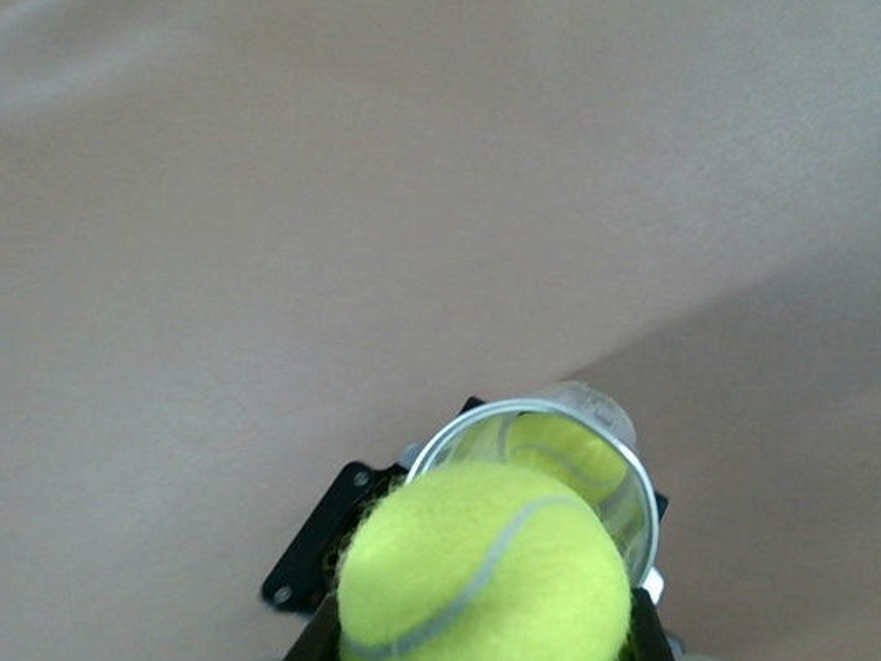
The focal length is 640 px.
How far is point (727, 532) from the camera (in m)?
0.390
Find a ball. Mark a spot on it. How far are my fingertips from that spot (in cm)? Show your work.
Where the fingertips would meet: pixel (488, 615), depth ≈ 16.4 cm
Ball: pixel (486, 620), depth ≈ 12.2 cm
Ahead = object depth - fingertip depth = 12.2 - 16.4 = -4.2 cm
Right of the fingertips ≈ 0.2 cm
Down from the fingertips ≈ -1.4 cm
Total distance = √(ahead² + right² + down²) = √((-4.2)² + 0.2² + (-1.4)²) = 4.4 cm
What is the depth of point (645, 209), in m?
0.368
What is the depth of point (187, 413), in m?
0.407
